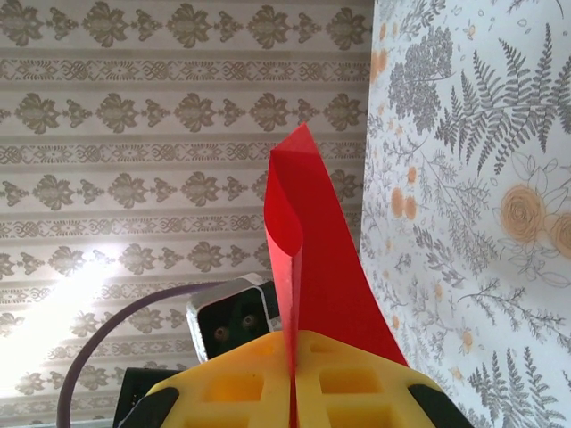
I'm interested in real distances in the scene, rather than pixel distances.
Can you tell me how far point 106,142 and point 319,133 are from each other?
15.30 inches

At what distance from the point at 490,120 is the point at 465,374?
222 millimetres

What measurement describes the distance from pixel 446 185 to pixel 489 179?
0.06 meters

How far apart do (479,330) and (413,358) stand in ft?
0.49

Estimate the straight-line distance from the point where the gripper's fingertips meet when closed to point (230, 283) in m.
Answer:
0.14

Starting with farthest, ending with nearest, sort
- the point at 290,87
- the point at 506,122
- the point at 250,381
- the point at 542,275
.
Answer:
the point at 290,87 > the point at 506,122 > the point at 542,275 > the point at 250,381

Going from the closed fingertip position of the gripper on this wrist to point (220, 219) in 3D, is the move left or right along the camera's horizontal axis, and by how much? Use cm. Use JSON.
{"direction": "left", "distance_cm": 13.3}

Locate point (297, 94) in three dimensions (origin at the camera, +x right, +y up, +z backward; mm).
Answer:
(17, 216, -628)

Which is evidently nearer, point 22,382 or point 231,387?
point 231,387

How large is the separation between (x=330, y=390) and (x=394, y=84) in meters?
0.45

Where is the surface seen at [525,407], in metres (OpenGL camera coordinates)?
(0.166, -0.136, -0.241)

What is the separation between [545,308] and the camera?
0.22 metres

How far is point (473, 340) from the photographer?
300 mm

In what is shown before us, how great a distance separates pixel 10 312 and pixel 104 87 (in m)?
0.49

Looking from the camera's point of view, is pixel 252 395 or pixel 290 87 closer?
pixel 252 395

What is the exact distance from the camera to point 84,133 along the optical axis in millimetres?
618

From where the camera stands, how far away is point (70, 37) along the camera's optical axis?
0.57m

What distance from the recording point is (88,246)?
0.67 metres

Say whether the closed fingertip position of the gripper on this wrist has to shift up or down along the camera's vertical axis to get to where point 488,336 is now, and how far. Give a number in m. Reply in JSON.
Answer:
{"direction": "down", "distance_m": 0.064}

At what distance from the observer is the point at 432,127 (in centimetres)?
35.7

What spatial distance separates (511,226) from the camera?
0.820ft

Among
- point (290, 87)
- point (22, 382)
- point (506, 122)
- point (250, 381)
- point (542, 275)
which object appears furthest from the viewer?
point (22, 382)

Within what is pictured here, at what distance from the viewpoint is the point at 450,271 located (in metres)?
0.33

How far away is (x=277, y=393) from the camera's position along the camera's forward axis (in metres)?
0.06

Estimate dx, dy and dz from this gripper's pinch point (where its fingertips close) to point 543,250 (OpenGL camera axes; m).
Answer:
(0.164, 0.012, -0.129)

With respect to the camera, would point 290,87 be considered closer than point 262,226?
Yes

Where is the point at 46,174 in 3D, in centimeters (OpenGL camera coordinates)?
(-44.2, 7.2, -63.1)
